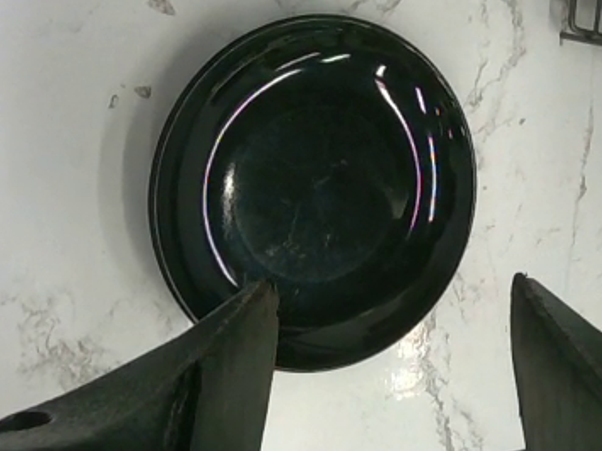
Input: depth of the point at <68, 333>
Give it in inches. Leave out the unit.
Output: 10.4
Input: depth of the point at <412, 2>
Give it in inches. Leave out the unit.
Output: 11.9
Input: depth of the point at <278, 238>
Give it in inches. Leave out the unit.
Output: 11.4
